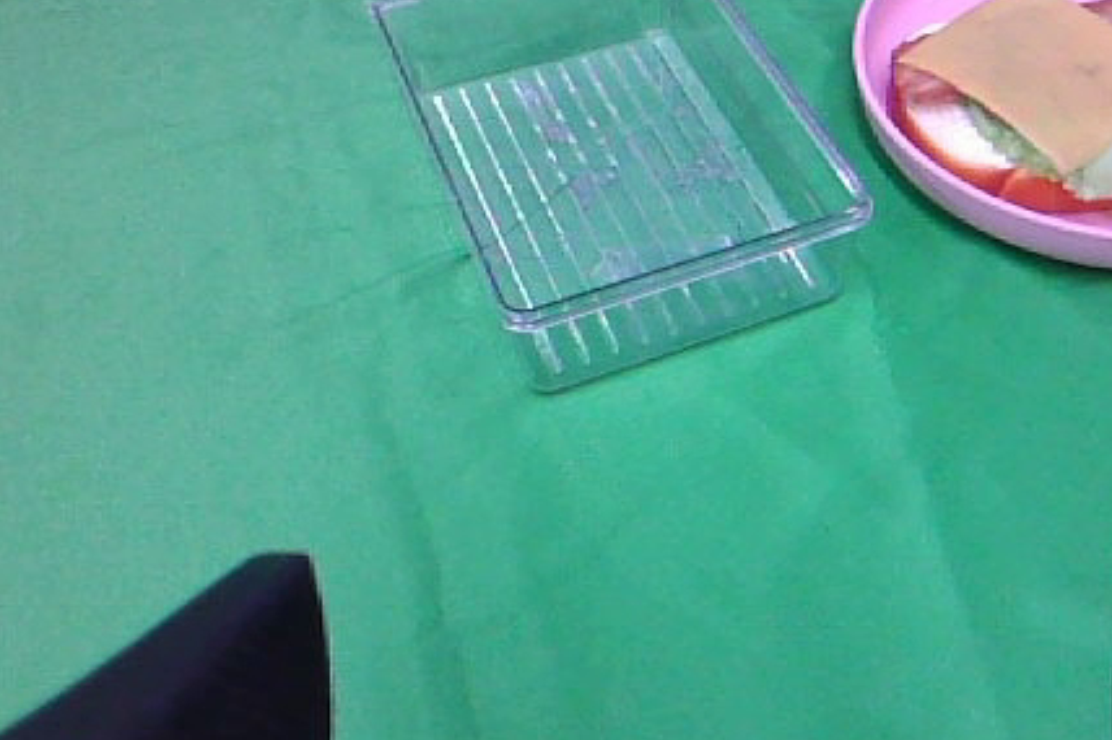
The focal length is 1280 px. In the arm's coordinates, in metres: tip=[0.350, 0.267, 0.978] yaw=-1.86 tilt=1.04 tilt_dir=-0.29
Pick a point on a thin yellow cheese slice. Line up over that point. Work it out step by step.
Thin yellow cheese slice: at (1040, 58)
Going straight down, the gripper lands: below the image
Offset right in the image ≈ 0.132 m
Offset up in the image ≈ 0.342 m
Image right, in the arm's axes = (cos(yaw), sin(yaw)) = (cos(-1.86), sin(-1.86)) = (-0.285, -0.958)
Image up, in the arm's axes = (-sin(yaw), cos(yaw)) = (0.958, -0.285)
Move = offset right × image right + offset up × image up = 0.132 × (-0.285, -0.958) + 0.342 × (0.958, -0.285) = (0.290, -0.224) m
Goal = tip + move = (0.350, 0.267) + (0.290, -0.224) = (0.640, 0.043) m
Distance to move = √(0.290² + (-0.224)²) = 0.366 m
Lined up to begin with (within 0.02 m)? 0.366 ≥ 0.02, so no
